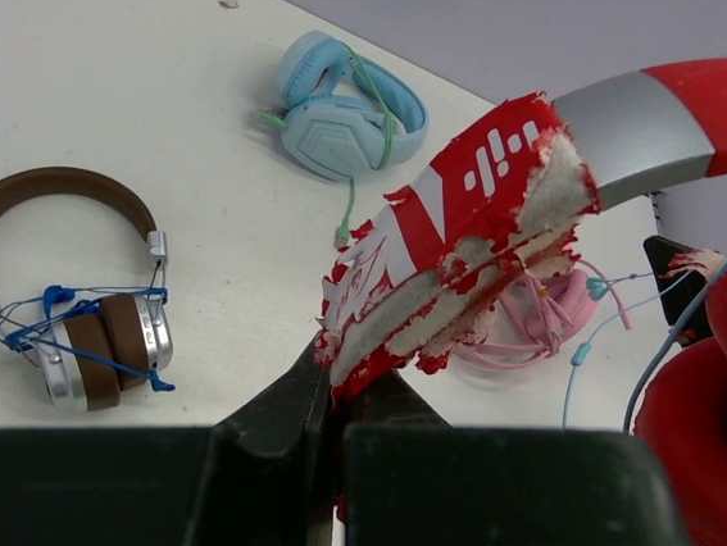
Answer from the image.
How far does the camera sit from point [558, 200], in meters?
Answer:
0.067m, roughly.
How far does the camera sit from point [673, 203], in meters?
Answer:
1.006m, roughly.
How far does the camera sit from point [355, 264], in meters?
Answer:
0.099m, roughly.
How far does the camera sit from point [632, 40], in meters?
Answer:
0.721m, roughly.
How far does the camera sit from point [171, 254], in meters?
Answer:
0.503m, roughly.
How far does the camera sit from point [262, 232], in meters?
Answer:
0.558m, roughly.
